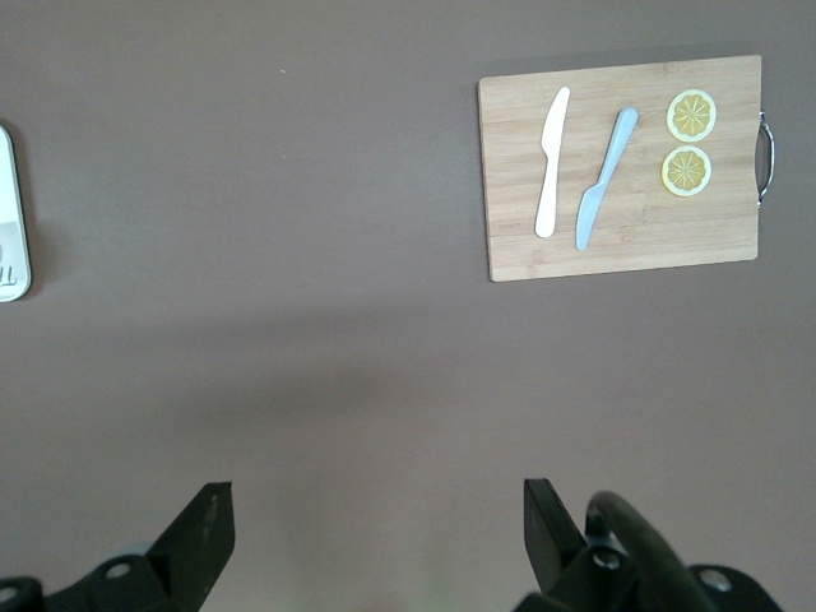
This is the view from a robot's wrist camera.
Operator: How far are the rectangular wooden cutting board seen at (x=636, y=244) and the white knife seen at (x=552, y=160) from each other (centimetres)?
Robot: Roughly 15 centimetres.
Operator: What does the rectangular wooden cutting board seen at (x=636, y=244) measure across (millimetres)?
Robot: Roughly 329 millimetres.
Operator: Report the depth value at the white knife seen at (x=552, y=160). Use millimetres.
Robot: Roughly 585 millimetres.
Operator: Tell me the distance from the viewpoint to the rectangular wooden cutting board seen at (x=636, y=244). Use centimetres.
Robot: Roughly 60 centimetres.
